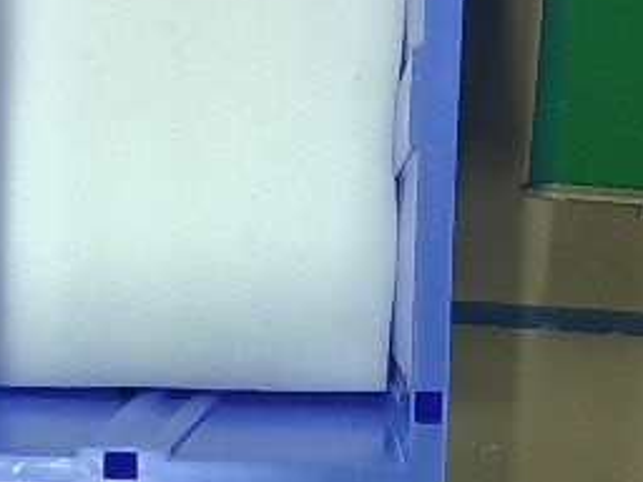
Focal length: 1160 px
[INFO] the spot at 252,420 distance to camera: 0.427 m
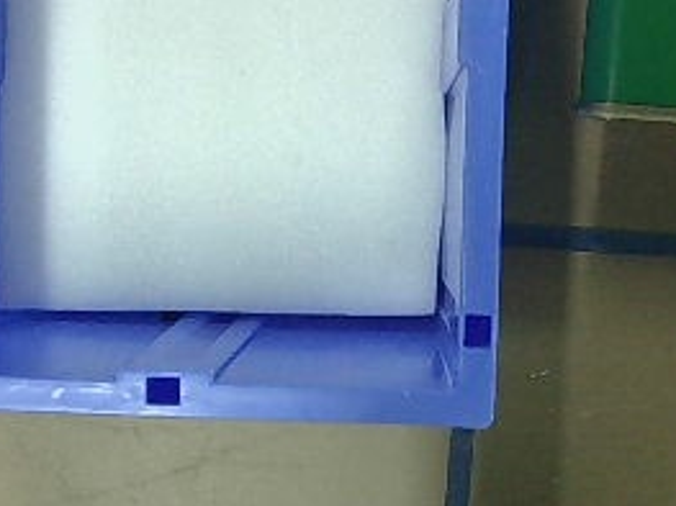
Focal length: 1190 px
[INFO] the spot at 445,201 distance to camera: 0.448 m
